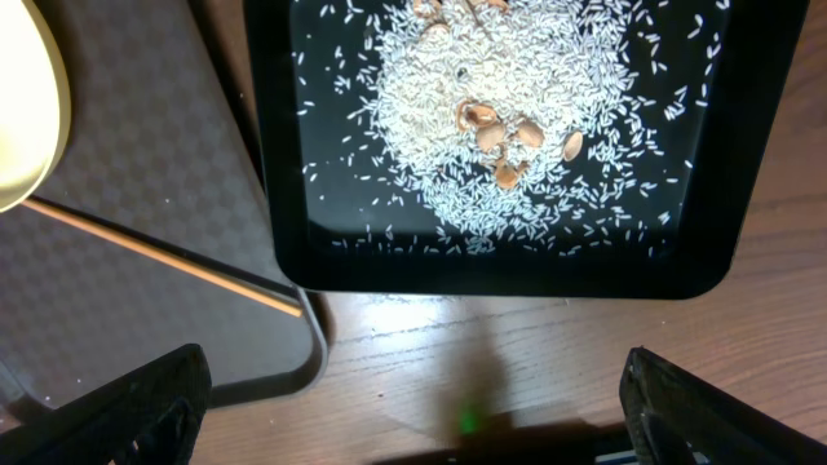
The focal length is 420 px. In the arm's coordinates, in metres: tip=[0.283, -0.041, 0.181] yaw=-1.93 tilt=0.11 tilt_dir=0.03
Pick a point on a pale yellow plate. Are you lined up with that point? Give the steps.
Pale yellow plate: pixel (35, 105)
Where the gripper would land: (423, 191)
Error right in the picture ≈ -0.254 m
Error up in the picture ≈ 0.054 m
Picture right, in the arm's axes = (cos(yaw), sin(yaw)) = (cos(-1.93), sin(-1.93)) = (-0.352, -0.936)
Picture up, in the arm's axes = (-sin(yaw), cos(yaw)) = (0.936, -0.352)
Move = error right × picture right + error up × picture up = -0.254 × (-0.352, -0.936) + 0.054 × (0.936, -0.352) = (0.140, 0.219) m
Target = tip + move = (0.283, -0.041) + (0.140, 0.219) = (0.423, 0.178) m
Length of the move = √(0.140² + 0.219²) = 0.260 m
Lined up (within 0.02 m)? 0.260 ≥ 0.02, so no
